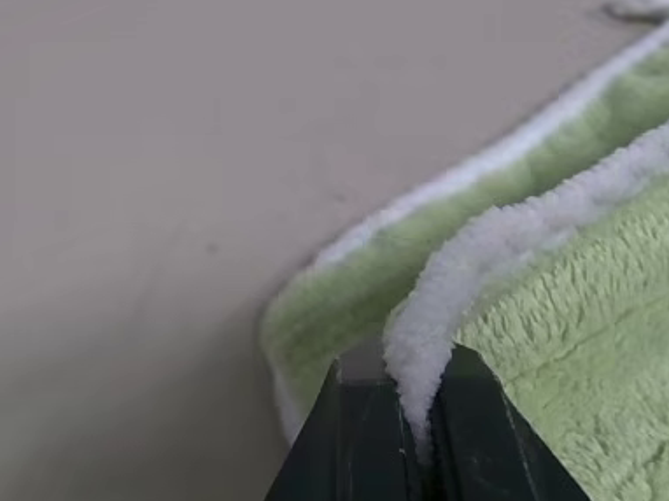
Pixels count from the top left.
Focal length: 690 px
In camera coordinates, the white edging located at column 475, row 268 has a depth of 9.3 cm.
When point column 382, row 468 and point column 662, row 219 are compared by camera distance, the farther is point column 662, row 219.
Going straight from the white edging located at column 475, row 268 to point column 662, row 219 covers 3.7 cm.
